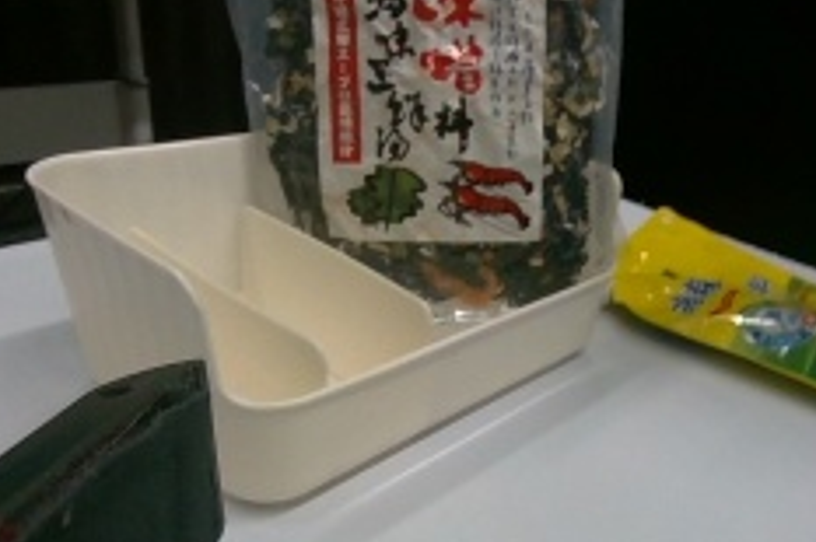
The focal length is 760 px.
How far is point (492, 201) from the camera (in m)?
0.343
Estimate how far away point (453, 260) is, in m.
0.353
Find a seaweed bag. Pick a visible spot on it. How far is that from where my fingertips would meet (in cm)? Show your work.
Where the fingertips would meet: pixel (569, 421), depth ≈ 11.4 cm
Seaweed bag: pixel (429, 57), depth ≈ 32.2 cm
Ahead = object depth − fingertip depth = 32.2 − 11.4 = 20.8 cm
Right of the fingertips ≈ -4.2 cm
Down from the fingertips ≈ -14.1 cm
Total distance = √(ahead² + right² + down²) = √(20.8² + (-4.2)² + (-14.1)²) = 25.5 cm
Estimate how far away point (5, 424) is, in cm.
29.2
